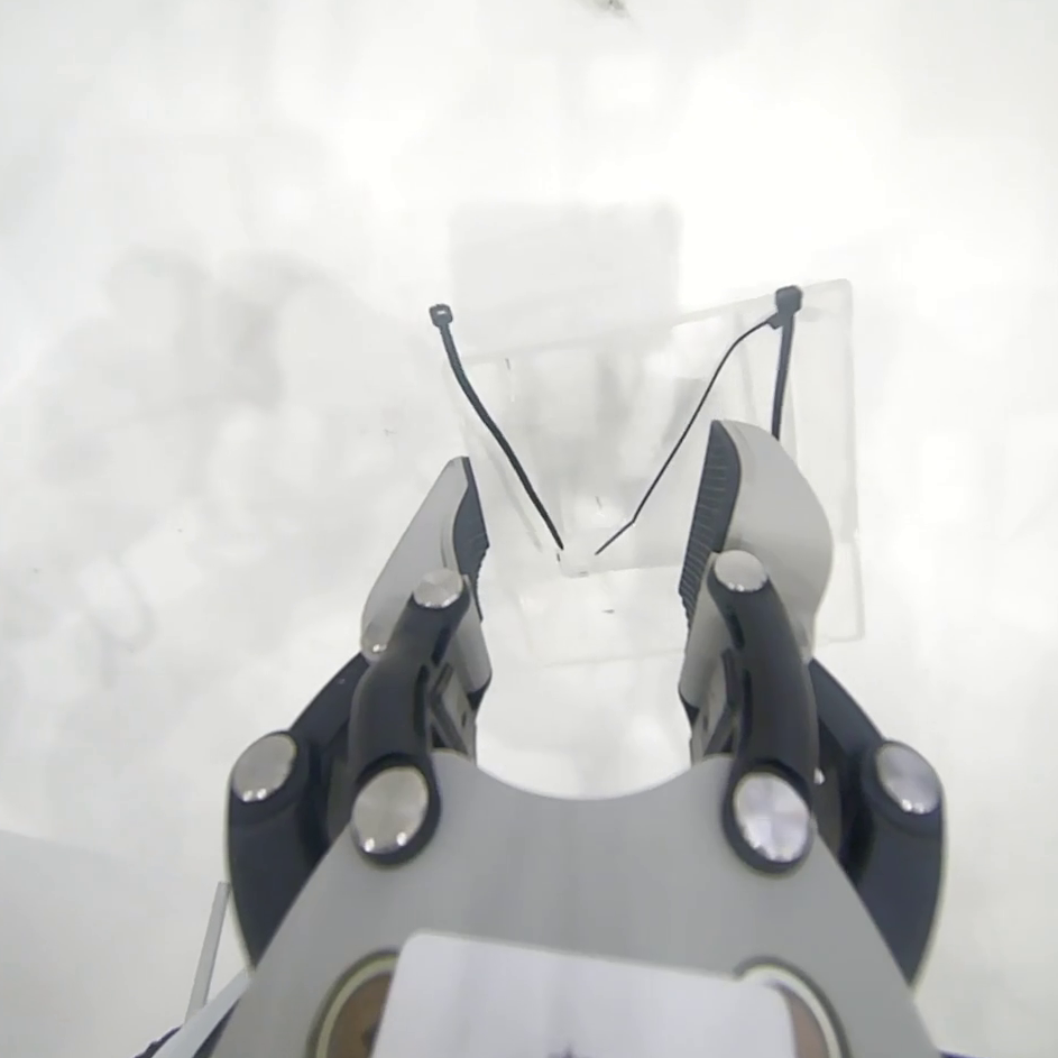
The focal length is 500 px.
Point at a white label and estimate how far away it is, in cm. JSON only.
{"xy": [475, 1012], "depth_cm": 4.3}
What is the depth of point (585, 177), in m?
0.14
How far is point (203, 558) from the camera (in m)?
0.20
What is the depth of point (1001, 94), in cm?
12.8
